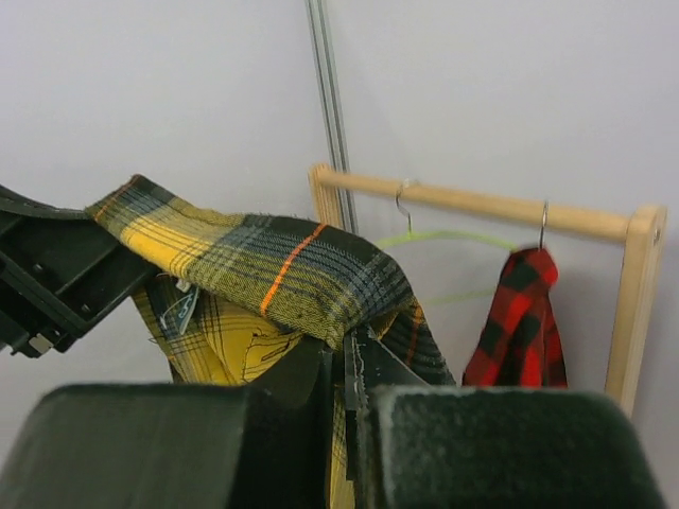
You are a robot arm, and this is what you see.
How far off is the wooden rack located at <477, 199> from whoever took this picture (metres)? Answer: I'd estimate 0.510 m.
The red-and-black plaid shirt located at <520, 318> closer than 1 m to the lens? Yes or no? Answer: yes
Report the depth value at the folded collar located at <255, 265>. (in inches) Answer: Its depth is about 5.4 in.
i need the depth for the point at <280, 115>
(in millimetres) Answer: Somewhere near 843 mm.
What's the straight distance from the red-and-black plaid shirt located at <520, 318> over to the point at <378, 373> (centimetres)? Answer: Looks like 37.2 cm.
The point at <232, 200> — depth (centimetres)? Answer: 82.3 cm, roughly.
